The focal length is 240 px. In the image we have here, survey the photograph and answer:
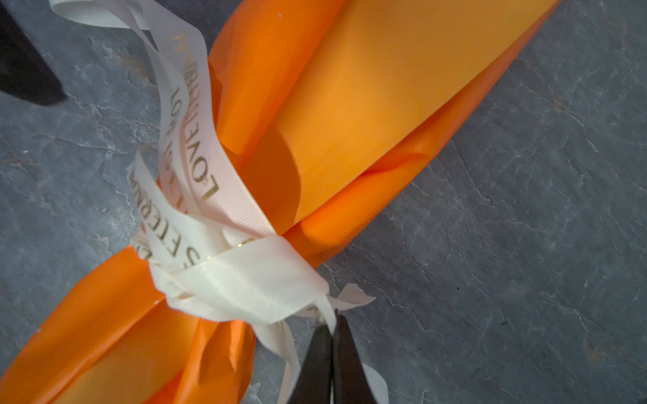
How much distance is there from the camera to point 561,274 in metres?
0.179

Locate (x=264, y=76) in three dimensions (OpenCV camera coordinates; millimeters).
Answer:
(-23, -45, 91)

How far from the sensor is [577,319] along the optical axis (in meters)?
0.178

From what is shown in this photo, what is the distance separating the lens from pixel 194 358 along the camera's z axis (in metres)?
0.099

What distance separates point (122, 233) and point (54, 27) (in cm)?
13.3

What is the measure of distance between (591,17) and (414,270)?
10.17 inches

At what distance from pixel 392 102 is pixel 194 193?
0.082 m

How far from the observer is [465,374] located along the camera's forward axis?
0.551ft

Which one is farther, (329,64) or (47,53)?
(47,53)

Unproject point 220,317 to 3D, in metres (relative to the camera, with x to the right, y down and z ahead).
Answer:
(-0.036, 0.037, 0.085)

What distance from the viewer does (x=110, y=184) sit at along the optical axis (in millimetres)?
154

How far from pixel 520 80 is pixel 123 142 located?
0.292 meters

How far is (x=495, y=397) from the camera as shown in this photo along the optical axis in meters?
0.169

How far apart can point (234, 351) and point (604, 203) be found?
28.1 centimetres

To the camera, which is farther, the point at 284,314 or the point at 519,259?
the point at 519,259

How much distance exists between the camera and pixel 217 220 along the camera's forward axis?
8.8cm

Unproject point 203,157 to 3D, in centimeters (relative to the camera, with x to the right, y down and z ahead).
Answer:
(-4.5, -1.6, 9.2)

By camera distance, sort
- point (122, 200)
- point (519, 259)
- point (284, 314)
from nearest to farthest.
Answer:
1. point (284, 314)
2. point (122, 200)
3. point (519, 259)

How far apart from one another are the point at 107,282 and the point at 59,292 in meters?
0.082

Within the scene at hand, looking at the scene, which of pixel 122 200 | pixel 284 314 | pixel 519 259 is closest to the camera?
pixel 284 314

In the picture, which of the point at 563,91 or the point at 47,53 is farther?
the point at 563,91

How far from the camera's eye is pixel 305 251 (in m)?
0.101

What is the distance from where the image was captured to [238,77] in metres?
0.090
